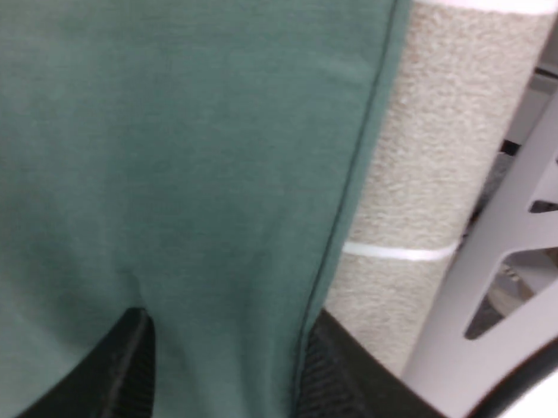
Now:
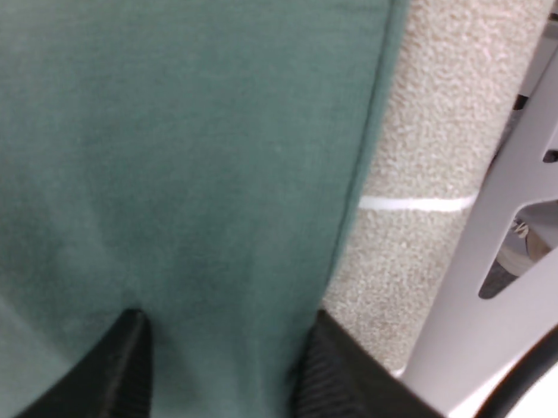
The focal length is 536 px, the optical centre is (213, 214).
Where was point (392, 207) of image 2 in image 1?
[382, 254]
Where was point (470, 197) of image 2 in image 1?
[452, 246]
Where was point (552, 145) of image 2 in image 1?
[538, 196]
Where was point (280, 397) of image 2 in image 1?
moved
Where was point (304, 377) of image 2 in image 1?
on the gripper
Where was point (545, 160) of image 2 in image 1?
[532, 210]
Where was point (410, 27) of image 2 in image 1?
[402, 100]
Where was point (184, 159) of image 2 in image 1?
[196, 204]
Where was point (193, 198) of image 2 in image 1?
[202, 239]
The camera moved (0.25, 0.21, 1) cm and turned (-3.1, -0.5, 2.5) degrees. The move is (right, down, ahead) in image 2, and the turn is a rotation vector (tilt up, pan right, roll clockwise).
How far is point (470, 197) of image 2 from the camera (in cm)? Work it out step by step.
Same point in image 1: (452, 246)
Lens distortion: small
With the camera's turn undone = (452, 246) rotated by (3.1, 0.5, -2.5) degrees = (458, 206)
Parallax in x = 458 - 470 = -12 px
Pixels from centre = 458 - 213 = 245 px
Depth = (focal length * move right - pixels from centre * move ahead) / parallax = (536 * 0.25 - 245 * 1) / (-12) = (134 - 245) / (-12) = -111 / (-12) = 9.2 cm
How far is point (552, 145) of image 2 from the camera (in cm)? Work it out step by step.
Same point in image 1: (538, 196)
Lens distortion: small
With the camera's turn undone = (538, 196) rotated by (3.1, 0.5, -2.5) degrees = (544, 152)
Parallax in x = 544 - 552 = -8 px, too small to triangulate
Depth: about 22.9 cm
